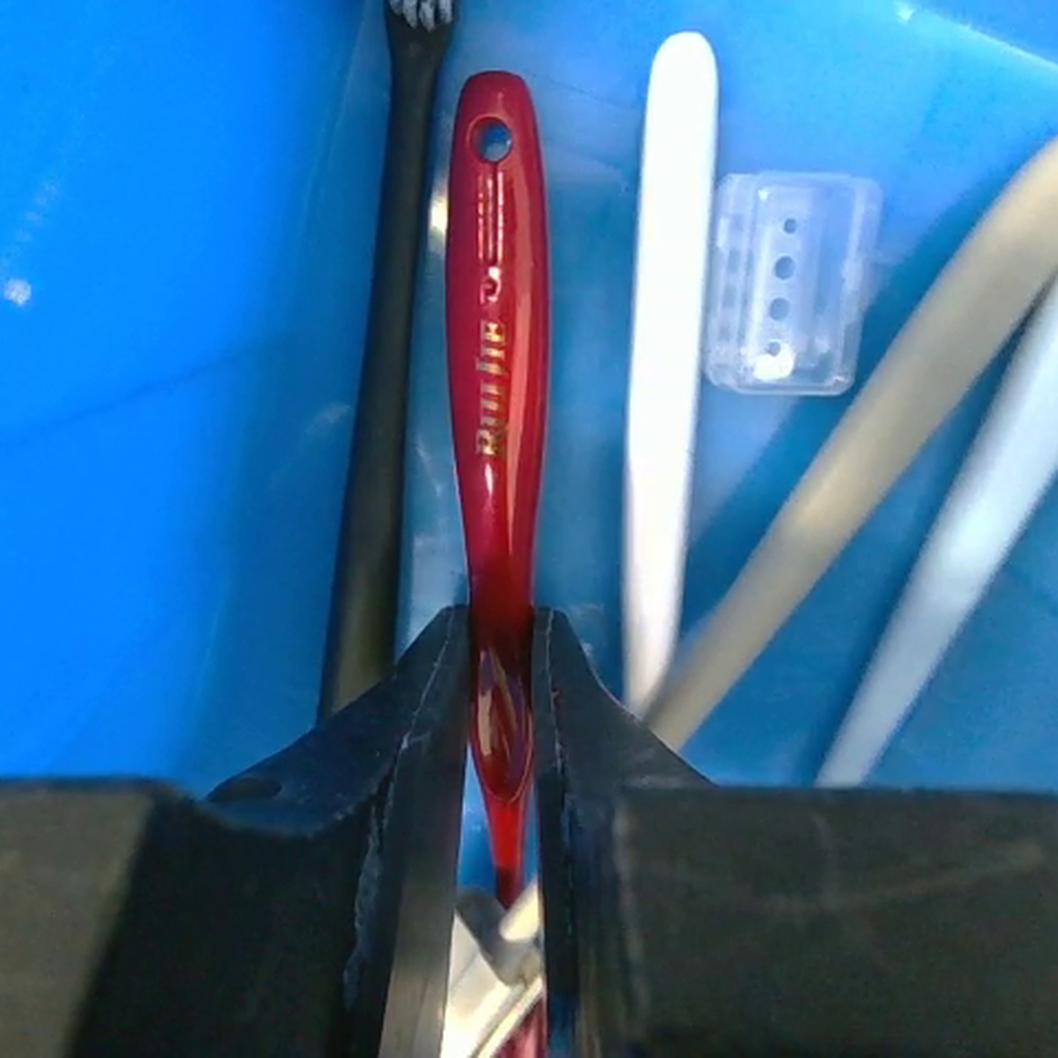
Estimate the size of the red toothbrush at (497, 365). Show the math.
Real span: about 13.4 cm
Edge pixels: (497, 73), (497, 893)
Span in pixels = 893 - 73 = 820 px
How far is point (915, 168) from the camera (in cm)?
12.5
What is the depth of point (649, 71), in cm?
12.2
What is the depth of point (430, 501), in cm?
14.3
